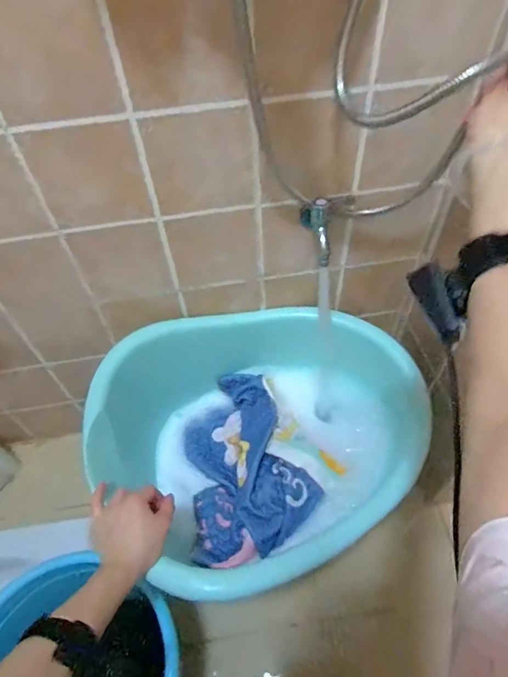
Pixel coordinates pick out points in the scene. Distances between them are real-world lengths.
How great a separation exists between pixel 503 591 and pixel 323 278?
21.03 inches

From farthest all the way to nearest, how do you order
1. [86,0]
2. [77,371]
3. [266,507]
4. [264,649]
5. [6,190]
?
[77,371]
[264,649]
[266,507]
[6,190]
[86,0]

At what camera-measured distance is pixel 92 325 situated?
791 millimetres

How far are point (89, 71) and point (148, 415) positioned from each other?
0.589 metres

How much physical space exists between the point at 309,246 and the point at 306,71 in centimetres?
27.2

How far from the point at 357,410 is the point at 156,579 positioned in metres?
0.487

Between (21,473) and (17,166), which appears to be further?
(21,473)

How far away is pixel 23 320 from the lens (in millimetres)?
764

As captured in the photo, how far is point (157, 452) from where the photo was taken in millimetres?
851

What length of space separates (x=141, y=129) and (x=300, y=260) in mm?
330

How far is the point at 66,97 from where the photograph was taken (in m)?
0.482

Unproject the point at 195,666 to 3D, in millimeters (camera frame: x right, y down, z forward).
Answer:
(-113, 630, 794)

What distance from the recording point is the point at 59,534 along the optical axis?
103.5cm

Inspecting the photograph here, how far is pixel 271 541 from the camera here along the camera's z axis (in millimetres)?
701

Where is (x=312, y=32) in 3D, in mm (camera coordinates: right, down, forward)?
(65, -338, 457)

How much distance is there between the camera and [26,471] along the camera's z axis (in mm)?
1046

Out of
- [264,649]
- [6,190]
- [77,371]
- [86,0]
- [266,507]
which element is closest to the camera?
[86,0]

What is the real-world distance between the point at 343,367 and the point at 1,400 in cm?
78.6

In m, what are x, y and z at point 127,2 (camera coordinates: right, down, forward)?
(-0.129, -0.341, 0.418)

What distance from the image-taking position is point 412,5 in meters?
0.495

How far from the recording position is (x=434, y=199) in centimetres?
71.2

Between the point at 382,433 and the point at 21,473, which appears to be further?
the point at 21,473

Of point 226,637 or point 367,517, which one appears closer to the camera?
point 367,517
